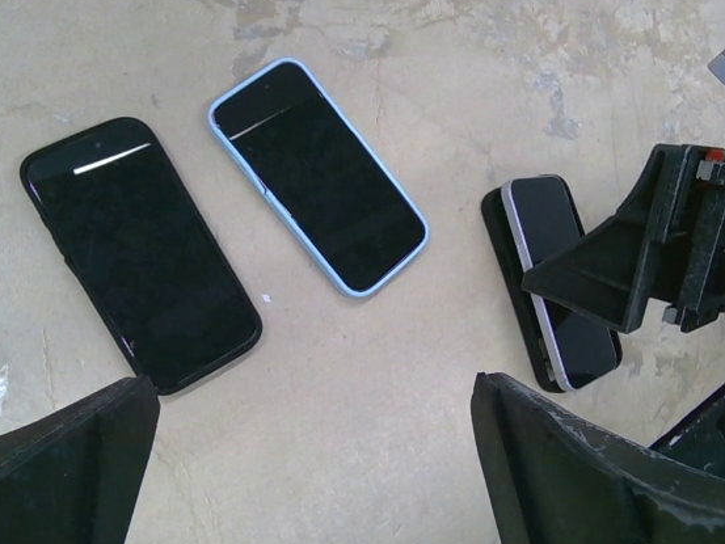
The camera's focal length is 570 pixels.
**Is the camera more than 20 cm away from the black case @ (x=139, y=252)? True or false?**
true

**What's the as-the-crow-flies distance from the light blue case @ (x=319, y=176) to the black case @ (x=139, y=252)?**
11.7 cm

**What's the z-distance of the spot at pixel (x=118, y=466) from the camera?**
11.9 cm

